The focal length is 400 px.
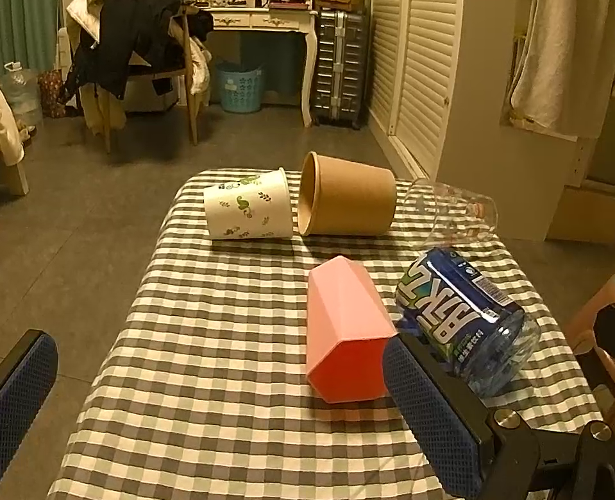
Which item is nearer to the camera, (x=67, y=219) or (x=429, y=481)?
(x=429, y=481)

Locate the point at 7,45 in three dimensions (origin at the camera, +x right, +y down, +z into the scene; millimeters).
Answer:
(-2412, -1713, 2246)

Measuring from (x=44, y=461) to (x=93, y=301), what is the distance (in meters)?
0.489

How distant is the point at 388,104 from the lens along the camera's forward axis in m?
2.033

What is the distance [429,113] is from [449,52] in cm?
29.0

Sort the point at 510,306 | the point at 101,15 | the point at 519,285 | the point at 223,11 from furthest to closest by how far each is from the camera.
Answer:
the point at 223,11
the point at 101,15
the point at 519,285
the point at 510,306

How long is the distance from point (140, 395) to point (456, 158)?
129.1 centimetres

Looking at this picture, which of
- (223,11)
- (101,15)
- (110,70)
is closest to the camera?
(101,15)

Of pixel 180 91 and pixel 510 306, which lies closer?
pixel 510 306

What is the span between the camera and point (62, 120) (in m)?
2.151

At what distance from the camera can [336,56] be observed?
6.839ft

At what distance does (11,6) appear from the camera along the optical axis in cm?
205.7

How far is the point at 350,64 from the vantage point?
2134 mm

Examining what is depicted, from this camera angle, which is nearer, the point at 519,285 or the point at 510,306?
the point at 510,306

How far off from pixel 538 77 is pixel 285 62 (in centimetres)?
173.3

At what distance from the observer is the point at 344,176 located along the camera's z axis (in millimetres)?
378

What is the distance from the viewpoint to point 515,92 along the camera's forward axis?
1.129 meters

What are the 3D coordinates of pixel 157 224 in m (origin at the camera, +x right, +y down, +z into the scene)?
(-0.523, -0.088, 1.312)

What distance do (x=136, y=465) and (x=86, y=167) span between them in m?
1.790

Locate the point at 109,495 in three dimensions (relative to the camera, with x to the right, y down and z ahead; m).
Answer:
(-0.102, 0.143, 0.171)

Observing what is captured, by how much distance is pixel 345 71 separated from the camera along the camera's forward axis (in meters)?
2.152

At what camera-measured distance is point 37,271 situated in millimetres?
1007

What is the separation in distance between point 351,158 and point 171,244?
1705mm
